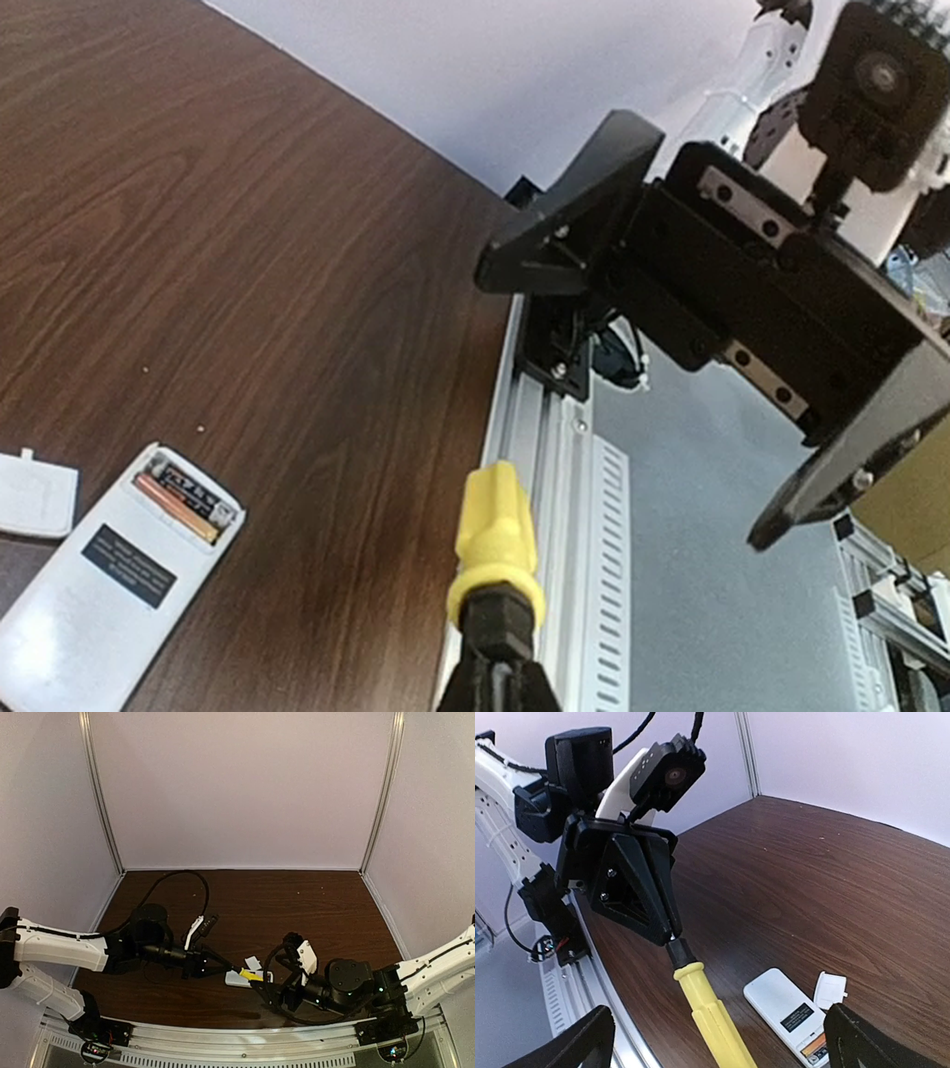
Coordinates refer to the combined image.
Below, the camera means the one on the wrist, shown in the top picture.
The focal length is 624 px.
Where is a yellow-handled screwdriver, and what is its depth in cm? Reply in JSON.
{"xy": [493, 550], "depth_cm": 12.5}
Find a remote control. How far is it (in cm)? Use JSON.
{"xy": [97, 605], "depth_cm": 18.8}
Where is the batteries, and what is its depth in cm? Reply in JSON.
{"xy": [189, 501], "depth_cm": 24.2}
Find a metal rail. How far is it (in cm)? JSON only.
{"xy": [550, 459], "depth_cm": 42.9}
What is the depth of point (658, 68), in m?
0.589
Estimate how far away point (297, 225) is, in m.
0.419
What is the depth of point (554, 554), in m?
0.373
